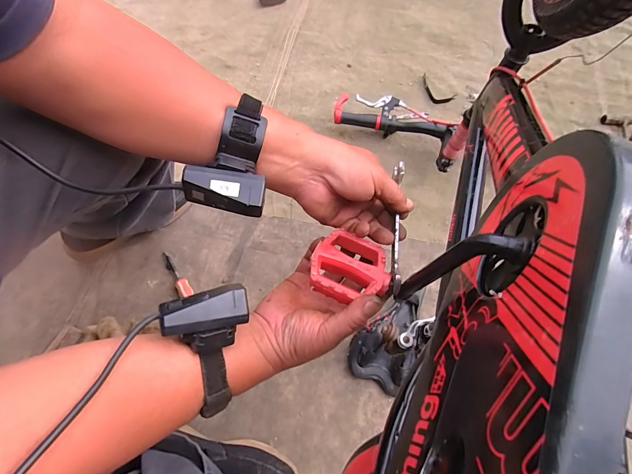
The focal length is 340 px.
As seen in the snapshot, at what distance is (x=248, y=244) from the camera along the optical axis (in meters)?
0.74

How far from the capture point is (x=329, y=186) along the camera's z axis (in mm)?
325

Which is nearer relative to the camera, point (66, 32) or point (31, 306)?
point (66, 32)

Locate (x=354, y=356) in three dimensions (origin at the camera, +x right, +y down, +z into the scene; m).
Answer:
(0.070, 0.216, 0.617)

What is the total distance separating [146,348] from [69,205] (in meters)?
0.20

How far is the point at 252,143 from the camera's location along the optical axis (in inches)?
11.51

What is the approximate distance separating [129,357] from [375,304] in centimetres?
20.0

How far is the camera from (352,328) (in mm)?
304

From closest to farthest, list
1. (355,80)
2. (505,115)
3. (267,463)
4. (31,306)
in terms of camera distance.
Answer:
1. (505,115)
2. (267,463)
3. (31,306)
4. (355,80)

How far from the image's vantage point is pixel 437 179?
794 millimetres

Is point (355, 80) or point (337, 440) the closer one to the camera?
point (337, 440)

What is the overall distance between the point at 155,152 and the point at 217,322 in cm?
15.9

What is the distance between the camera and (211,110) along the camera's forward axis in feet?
0.92

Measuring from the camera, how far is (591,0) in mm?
312

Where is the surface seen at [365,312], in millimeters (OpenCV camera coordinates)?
(44, 67, 303)

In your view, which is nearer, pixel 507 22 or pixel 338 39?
pixel 507 22

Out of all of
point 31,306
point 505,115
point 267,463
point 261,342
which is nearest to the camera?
point 261,342

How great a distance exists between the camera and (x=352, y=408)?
618 millimetres

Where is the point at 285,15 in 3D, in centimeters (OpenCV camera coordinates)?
(-9.5, -68.0, 104.3)

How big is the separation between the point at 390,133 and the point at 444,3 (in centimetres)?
51.0

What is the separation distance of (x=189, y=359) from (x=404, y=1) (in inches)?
45.88

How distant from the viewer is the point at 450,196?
775mm
